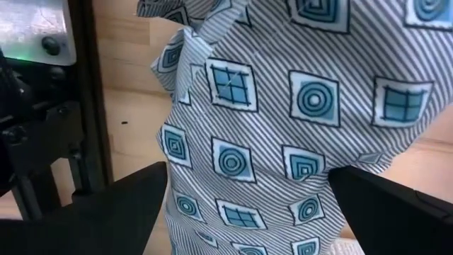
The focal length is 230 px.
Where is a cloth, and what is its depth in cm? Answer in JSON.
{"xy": [307, 83], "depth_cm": 7.5}
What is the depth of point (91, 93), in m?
0.15
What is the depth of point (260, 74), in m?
0.08
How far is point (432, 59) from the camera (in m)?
0.07
